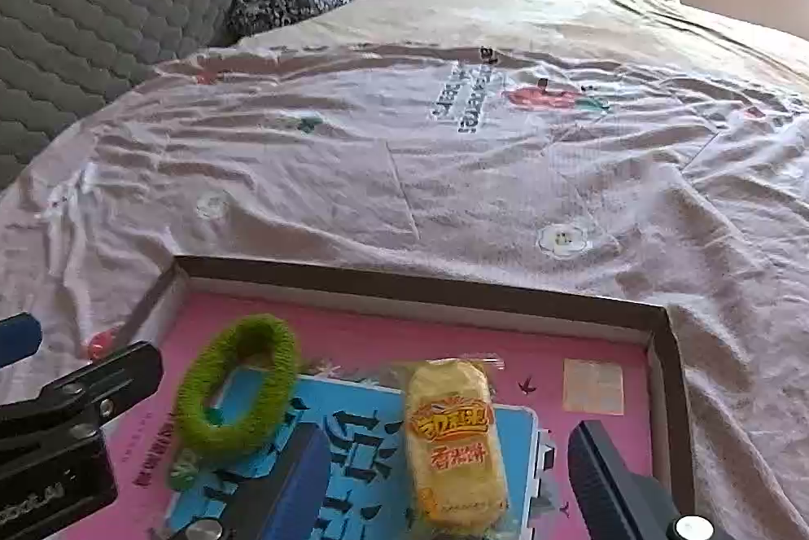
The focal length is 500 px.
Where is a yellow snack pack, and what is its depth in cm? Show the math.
Location: (455, 454)
Endpoints: (407, 456), (498, 441)
Apparent size = √((498 - 407)² + (456 - 441)²) = 92 px
True size ≈ 3.9 cm
Depth = focal length × true size / apparent size = 500 × 3.9 / 92 = 21.2 cm
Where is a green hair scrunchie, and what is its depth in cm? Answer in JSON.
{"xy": [255, 334], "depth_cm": 26.1}
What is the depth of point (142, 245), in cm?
34.4
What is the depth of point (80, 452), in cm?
8.9
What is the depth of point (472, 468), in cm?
19.7
